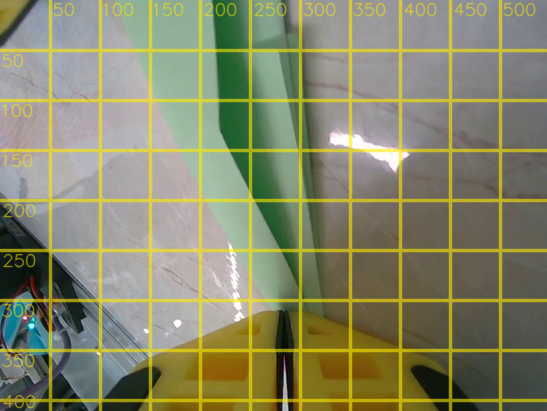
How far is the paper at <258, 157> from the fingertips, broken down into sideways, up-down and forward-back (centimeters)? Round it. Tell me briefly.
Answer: Estimate: 1 centimeter left, 5 centimeters up and 0 centimeters back.
